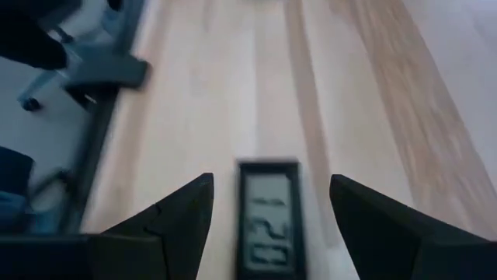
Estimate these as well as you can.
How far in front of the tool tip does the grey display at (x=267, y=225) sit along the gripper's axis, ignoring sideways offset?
around 0.5 centimeters
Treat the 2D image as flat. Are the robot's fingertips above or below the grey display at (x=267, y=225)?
above
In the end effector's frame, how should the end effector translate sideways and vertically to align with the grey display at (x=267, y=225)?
0.1 centimeters to the left and 2.6 centimeters down
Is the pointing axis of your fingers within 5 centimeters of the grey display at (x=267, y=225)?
yes
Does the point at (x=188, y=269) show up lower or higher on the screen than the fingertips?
lower
